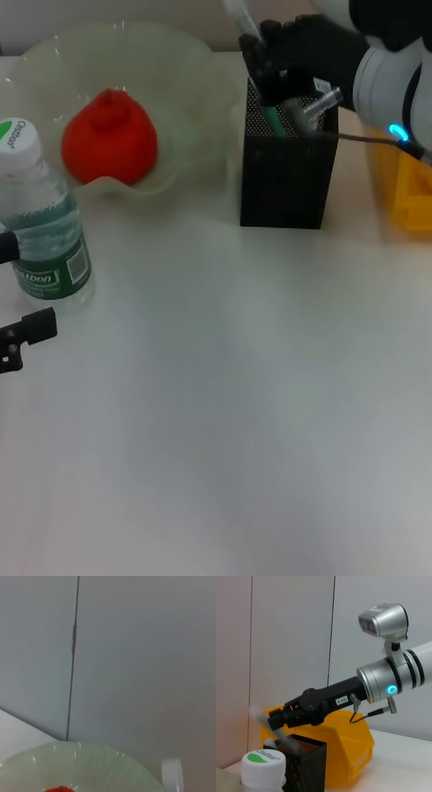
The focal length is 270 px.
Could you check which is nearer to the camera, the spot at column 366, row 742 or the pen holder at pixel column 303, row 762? The pen holder at pixel column 303, row 762.
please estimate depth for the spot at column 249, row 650 About 59.5 cm.
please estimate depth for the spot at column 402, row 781 About 55.2 cm.
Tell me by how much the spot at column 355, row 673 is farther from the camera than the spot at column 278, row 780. About 73.3 cm.
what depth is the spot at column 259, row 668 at About 63.3 cm.
